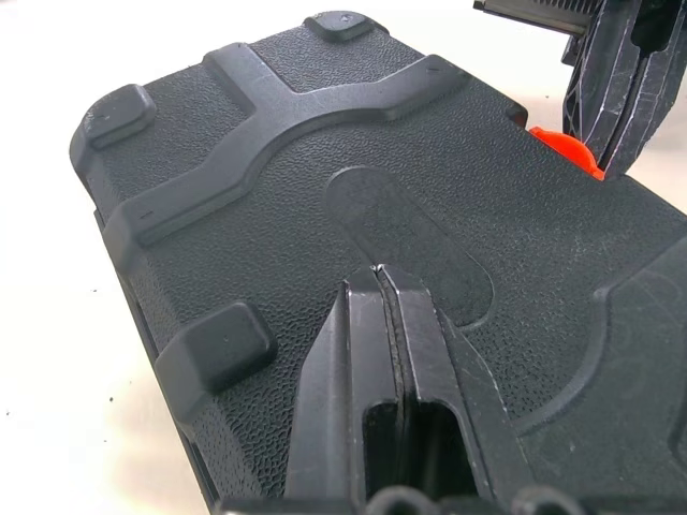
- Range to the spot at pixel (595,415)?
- I'd estimate 9.0 cm.
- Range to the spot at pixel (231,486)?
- I'd estimate 9.1 cm.
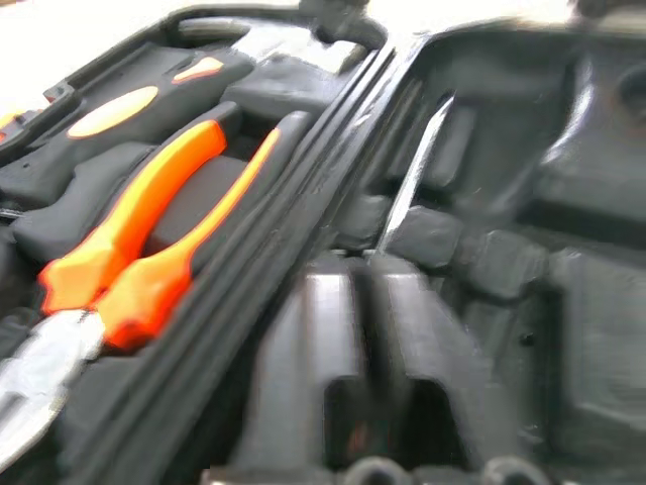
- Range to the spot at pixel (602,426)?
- I'd estimate 8.4 cm.
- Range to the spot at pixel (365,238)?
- I'd estimate 10.9 cm.
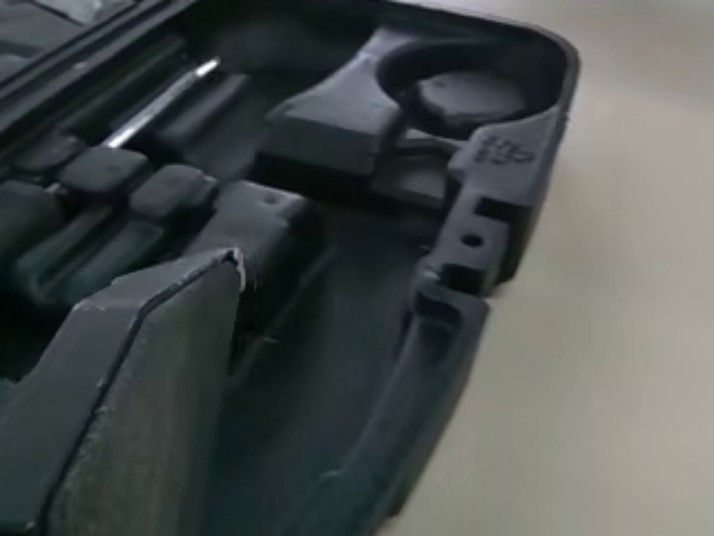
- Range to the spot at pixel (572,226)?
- I'd estimate 24.6 cm.
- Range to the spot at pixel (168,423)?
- I'd estimate 8.1 cm.
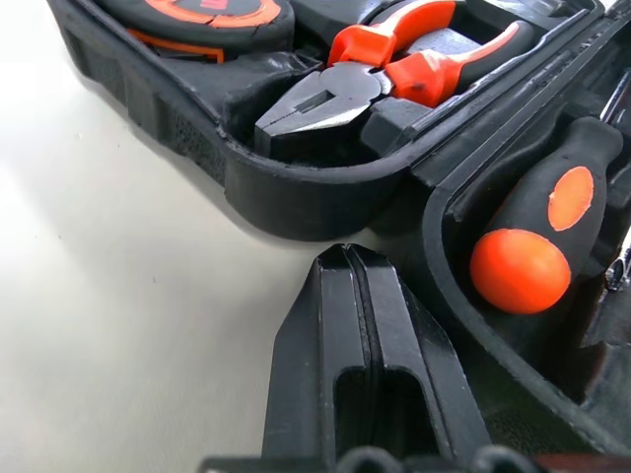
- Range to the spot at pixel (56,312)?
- I'd estimate 8.7 cm.
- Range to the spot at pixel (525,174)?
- I'd estimate 10.4 cm.
